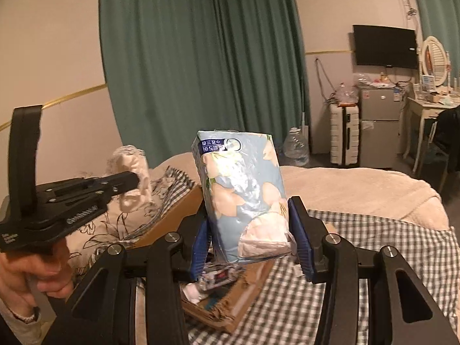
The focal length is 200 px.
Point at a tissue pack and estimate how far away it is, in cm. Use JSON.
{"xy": [237, 165], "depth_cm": 10.6}
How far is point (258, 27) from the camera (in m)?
2.000
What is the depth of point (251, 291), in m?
0.286
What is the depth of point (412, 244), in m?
0.311
